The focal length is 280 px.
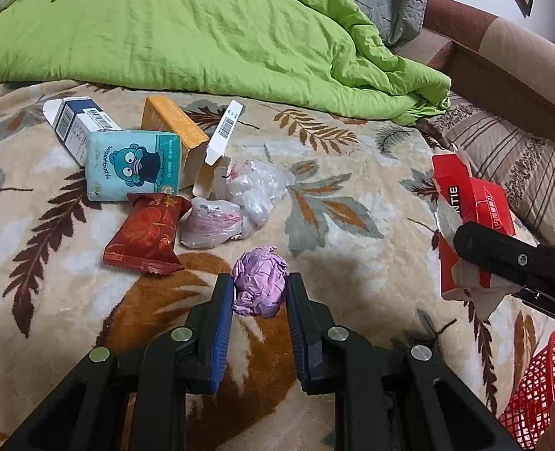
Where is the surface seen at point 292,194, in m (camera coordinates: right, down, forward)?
(0.015, -0.030, 0.268)

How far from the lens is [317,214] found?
257 millimetres

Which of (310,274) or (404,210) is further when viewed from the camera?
(404,210)

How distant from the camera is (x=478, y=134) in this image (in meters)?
0.565

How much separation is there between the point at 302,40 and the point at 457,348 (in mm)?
630

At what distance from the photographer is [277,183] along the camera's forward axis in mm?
217

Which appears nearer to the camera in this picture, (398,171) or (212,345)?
(212,345)

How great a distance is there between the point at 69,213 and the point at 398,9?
1.074 metres

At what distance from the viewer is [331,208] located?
0.271 metres

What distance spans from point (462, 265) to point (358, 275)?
0.332 ft

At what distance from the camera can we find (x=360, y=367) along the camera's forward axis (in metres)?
0.066

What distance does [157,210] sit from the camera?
0.530 ft

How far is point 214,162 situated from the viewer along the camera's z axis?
0.196 meters

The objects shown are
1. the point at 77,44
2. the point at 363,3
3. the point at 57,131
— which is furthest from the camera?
the point at 363,3

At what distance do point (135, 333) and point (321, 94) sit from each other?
500mm

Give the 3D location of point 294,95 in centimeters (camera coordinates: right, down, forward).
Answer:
(3.3, -23.5, 46.0)

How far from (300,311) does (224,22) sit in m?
0.544

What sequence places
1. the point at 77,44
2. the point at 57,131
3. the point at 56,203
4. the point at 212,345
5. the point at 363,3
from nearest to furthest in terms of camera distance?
the point at 212,345 < the point at 56,203 < the point at 57,131 < the point at 77,44 < the point at 363,3

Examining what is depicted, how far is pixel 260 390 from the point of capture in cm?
12.5

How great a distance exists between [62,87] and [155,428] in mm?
468

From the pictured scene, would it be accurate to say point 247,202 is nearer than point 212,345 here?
No

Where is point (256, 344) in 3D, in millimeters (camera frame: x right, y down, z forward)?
(-11, 68, 145)

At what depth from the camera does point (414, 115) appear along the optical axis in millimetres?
619
